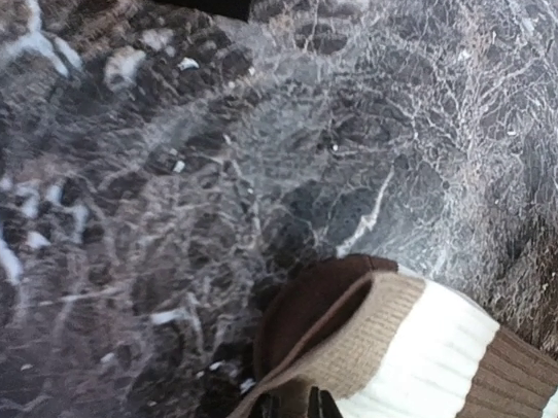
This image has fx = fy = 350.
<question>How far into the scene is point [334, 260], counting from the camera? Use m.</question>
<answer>Its depth is about 0.110 m.</answer>
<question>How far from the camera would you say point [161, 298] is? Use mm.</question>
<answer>101 mm or so.</answer>
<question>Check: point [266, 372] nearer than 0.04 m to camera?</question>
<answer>No.</answer>
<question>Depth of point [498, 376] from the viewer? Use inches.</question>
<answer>It's 4.2 in away.</answer>
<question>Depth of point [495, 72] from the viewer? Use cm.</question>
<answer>Around 13.4 cm.</answer>
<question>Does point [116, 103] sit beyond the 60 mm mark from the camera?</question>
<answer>Yes.</answer>
